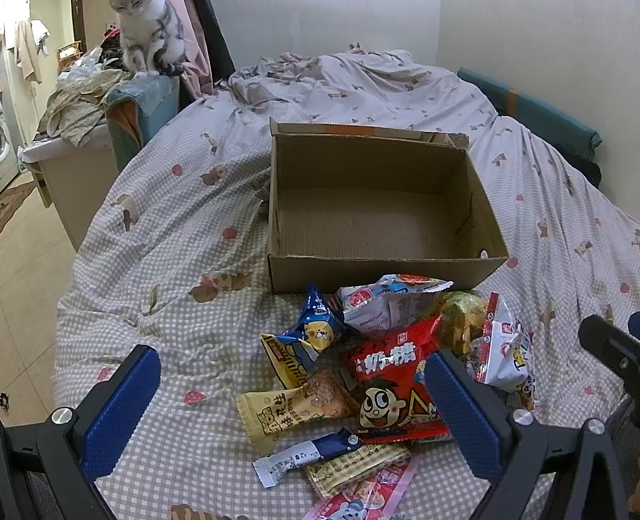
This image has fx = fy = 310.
Prompt: The grey tabby cat at (143, 33) — depth?
Response: 19.9 inches.

Prompt: What's the z-distance of the empty brown cardboard box at (378, 268) from the camera?
Response: 12.4 inches.

Prompt: ok so the red milk-candy bag at (396, 385) and pixel (324, 297), which one is further away from the camera in this shot
Response: Pixel (324, 297).

Prompt: The red milk-candy bag at (396, 385) to the yellow packet at (289, 409), how far?
Response: 3.5 inches.

Prompt: Which would the camera see as farther away: the blue triangular packet at (315, 331) or the yellow packet at (289, 409)?
Response: The blue triangular packet.

